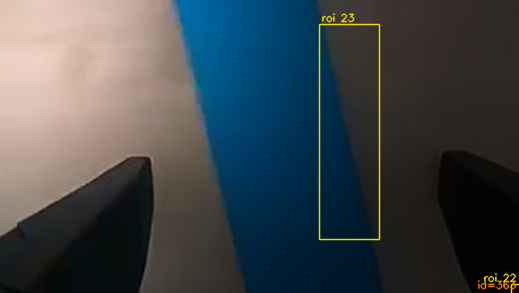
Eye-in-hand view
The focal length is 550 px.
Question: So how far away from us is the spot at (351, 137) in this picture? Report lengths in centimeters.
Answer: around 11.3 cm

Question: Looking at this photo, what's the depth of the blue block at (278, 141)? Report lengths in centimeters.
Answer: around 9.7 cm

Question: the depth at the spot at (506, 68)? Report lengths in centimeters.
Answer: around 10.9 cm

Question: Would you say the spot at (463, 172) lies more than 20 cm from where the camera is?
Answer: nope

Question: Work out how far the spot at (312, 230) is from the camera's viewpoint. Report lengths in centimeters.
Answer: around 9.9 cm

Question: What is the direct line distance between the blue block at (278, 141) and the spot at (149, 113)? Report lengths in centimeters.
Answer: around 3.1 cm

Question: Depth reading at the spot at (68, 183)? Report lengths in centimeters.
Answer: around 11.7 cm

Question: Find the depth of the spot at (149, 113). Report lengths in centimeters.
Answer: around 11.3 cm

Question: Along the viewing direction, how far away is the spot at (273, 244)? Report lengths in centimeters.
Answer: around 10.0 cm

